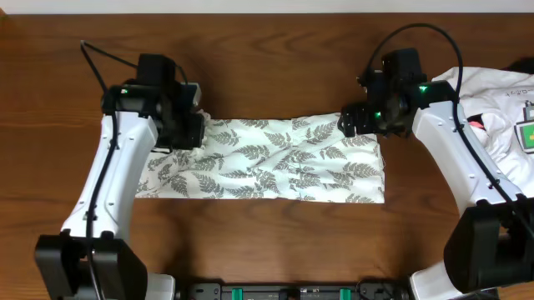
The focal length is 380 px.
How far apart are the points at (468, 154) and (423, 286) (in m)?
0.27
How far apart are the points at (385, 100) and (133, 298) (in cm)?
53.0
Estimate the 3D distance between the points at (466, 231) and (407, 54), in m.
0.32
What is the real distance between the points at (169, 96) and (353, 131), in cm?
36.3
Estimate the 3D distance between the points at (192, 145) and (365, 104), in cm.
34.2
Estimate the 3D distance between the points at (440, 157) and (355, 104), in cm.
25.2
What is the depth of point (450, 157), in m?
0.51
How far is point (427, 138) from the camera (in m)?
0.56
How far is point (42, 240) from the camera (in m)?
0.41
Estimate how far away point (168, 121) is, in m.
0.58
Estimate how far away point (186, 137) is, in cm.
70.1
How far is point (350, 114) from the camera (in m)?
0.76
